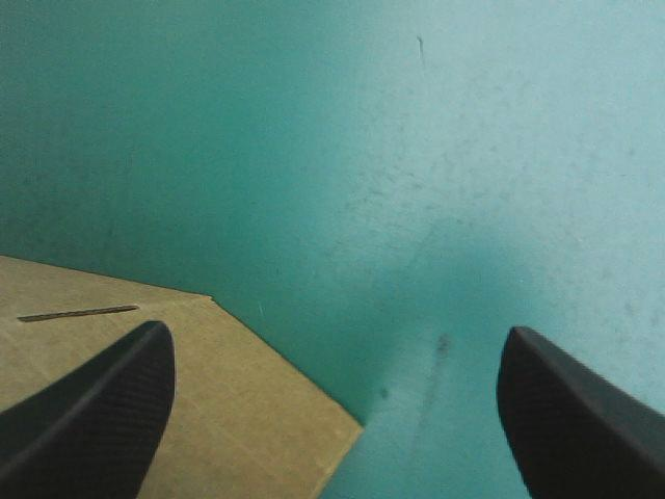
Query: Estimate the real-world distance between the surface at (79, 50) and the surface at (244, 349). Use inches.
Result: 7.8
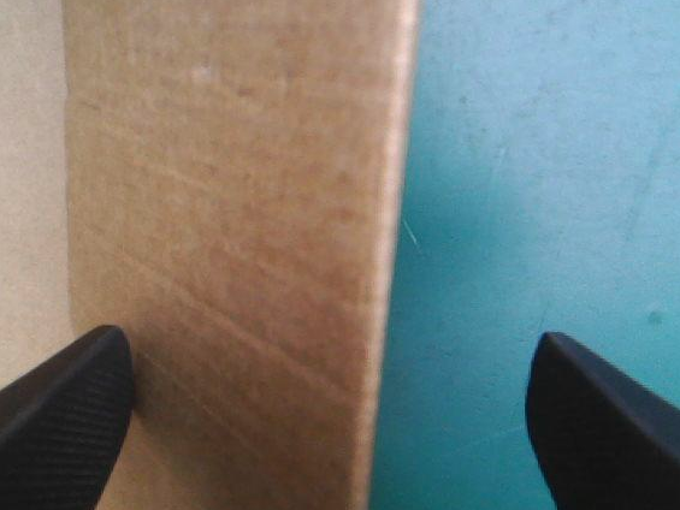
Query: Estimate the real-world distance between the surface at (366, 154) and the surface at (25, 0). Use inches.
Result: 5.8
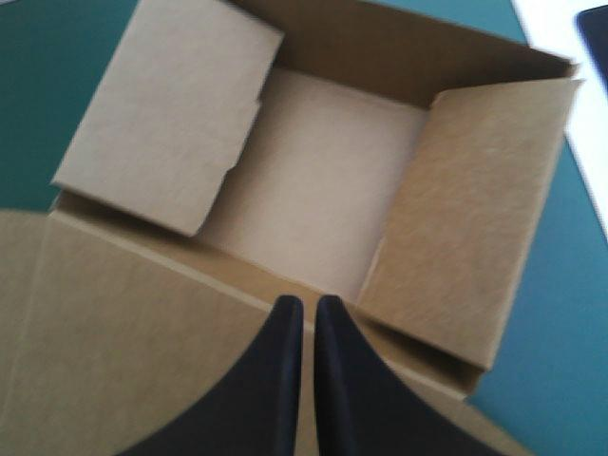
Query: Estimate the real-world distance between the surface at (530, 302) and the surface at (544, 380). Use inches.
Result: 2.1
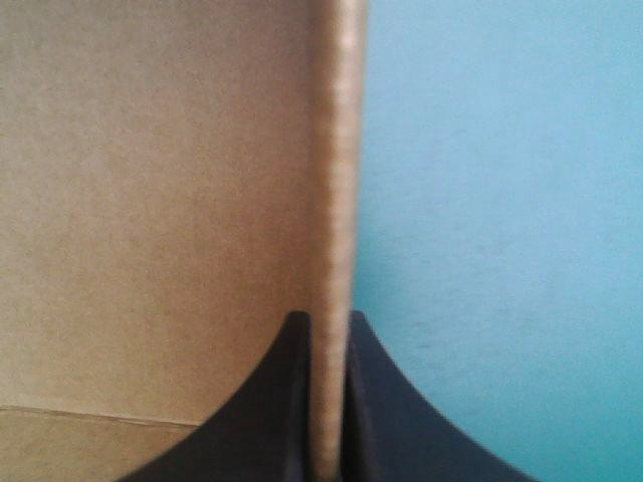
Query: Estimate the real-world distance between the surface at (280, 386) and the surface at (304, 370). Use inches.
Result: 0.3
